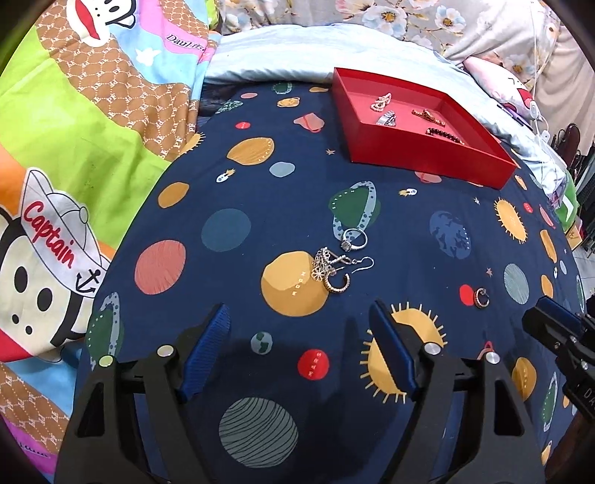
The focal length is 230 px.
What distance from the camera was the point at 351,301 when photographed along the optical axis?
0.147 meters

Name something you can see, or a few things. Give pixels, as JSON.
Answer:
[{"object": "colourful cartoon-monkey quilt", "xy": [74, 149]}, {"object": "hoop", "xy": [482, 298]}, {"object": "silver ring", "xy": [354, 239]}]

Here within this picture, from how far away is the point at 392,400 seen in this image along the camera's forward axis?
0.110 meters

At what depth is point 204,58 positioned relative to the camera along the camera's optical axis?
35.4 centimetres

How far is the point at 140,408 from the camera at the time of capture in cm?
9.5

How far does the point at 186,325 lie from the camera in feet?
0.434

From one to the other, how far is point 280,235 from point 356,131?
0.125 metres

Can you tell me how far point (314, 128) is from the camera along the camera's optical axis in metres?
0.263

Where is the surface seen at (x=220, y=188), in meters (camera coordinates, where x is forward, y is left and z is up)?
(0.200, 0.071, 0.049)

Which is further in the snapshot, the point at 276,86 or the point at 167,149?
the point at 276,86

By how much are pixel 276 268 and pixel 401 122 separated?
0.300 m

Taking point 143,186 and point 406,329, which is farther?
point 143,186

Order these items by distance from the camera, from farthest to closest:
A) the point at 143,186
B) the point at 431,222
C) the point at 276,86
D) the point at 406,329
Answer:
the point at 276,86
the point at 143,186
the point at 431,222
the point at 406,329

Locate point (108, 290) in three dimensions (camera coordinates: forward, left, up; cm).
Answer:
(13.9, 15.7, -4.0)

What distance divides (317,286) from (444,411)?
0.116m

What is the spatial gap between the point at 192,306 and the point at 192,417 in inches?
3.01

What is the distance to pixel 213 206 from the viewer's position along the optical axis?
0.616 feet

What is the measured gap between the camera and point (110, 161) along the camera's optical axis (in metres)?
0.197
